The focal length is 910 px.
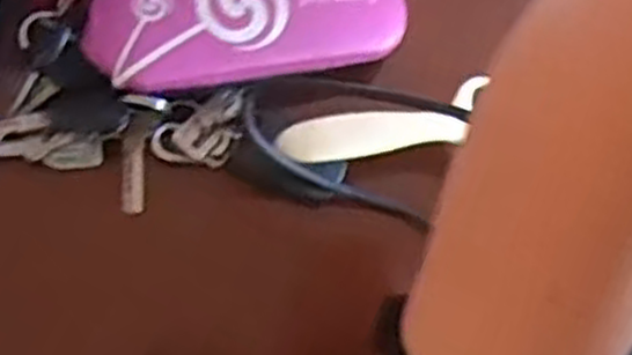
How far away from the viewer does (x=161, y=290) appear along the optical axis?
2.090 ft

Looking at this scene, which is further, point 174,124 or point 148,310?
point 148,310

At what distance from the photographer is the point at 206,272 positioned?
64.3 cm

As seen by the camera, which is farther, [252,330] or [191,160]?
[252,330]

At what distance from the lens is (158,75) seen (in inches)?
17.00

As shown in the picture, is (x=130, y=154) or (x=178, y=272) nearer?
(x=130, y=154)

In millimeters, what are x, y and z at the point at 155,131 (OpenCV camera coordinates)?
(-79, -23, 449)

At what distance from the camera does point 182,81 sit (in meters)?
0.435

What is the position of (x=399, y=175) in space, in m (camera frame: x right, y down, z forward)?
(0.044, -0.001, 0.472)

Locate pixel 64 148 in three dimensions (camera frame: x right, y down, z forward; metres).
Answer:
(-0.123, -0.014, 0.442)

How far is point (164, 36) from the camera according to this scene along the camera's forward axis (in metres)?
0.430

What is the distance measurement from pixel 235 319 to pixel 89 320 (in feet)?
0.330

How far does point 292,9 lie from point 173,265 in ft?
0.850

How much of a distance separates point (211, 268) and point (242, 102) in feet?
0.723

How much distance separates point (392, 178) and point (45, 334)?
281mm

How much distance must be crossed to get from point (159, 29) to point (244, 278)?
0.843 ft

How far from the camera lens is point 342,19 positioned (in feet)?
1.489

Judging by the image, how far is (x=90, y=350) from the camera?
615 millimetres

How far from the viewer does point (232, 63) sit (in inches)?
17.21

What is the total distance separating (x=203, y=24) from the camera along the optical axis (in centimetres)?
43.1
